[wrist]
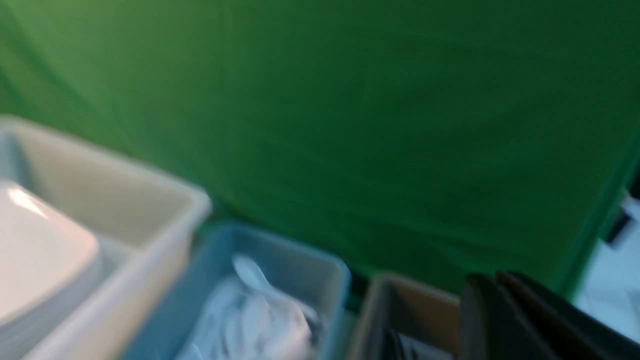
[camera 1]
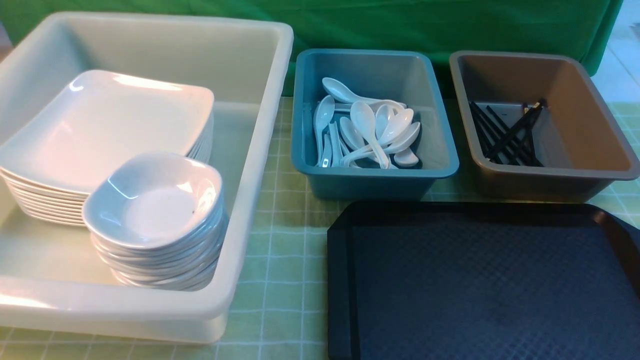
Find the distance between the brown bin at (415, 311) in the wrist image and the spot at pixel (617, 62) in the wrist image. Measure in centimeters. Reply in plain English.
Approximately 44.1 cm.

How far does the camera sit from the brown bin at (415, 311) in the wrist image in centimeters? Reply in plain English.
Roughly 72.4 cm.

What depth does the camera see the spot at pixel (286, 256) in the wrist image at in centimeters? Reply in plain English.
Roughly 74.6 cm from the viewpoint.

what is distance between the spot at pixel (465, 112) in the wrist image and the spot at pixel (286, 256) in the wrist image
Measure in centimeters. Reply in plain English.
They're about 36.8 cm apart.

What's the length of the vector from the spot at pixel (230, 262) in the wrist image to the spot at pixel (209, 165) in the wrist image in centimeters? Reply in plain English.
Looks like 17.0 cm.

